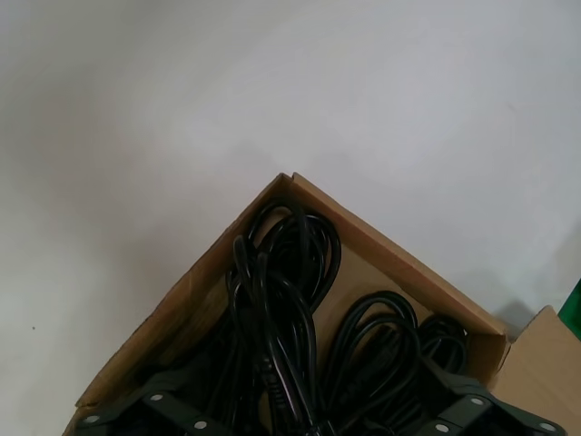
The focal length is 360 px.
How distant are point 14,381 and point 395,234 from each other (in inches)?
11.36

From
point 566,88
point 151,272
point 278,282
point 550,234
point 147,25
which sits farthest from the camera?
point 566,88

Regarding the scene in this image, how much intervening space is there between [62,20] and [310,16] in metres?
0.20

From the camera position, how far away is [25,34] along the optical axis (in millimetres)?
270

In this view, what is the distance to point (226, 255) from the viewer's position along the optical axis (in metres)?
0.24

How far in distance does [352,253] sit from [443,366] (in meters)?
0.10

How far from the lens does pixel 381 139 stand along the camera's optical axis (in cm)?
29.9

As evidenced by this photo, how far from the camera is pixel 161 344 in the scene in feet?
0.75

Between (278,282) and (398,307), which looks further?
(398,307)

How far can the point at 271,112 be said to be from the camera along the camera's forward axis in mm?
289

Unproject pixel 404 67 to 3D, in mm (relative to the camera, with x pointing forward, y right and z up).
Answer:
(313, 99, 135)

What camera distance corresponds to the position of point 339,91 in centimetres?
30.1

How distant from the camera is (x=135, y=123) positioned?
27.1cm

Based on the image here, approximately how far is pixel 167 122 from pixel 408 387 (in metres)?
0.26

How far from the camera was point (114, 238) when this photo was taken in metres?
0.26

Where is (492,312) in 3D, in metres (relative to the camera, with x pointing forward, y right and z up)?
(0.291, 0.165, -0.076)

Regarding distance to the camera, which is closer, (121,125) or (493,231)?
(121,125)

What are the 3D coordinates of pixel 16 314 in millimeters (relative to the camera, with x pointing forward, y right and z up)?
(238, -187, -64)

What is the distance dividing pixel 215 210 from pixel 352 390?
16.3 centimetres

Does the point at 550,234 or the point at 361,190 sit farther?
the point at 550,234

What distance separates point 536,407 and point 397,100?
0.832 ft

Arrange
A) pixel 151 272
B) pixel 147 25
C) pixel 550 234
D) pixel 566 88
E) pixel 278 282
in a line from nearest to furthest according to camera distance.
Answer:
pixel 278 282 < pixel 151 272 < pixel 147 25 < pixel 550 234 < pixel 566 88

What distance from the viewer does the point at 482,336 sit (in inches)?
9.74
